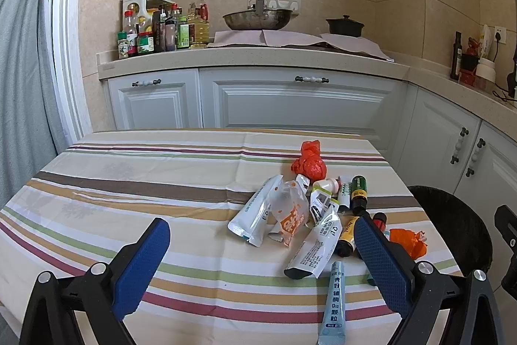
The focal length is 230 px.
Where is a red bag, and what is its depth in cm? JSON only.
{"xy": [309, 164], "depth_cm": 33.1}
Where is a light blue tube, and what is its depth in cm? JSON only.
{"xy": [332, 330], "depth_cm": 14.7}
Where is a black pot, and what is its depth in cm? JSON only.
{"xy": [345, 26], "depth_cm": 86.2}
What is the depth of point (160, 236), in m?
0.098
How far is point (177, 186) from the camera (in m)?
0.334
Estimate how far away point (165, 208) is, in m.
0.288
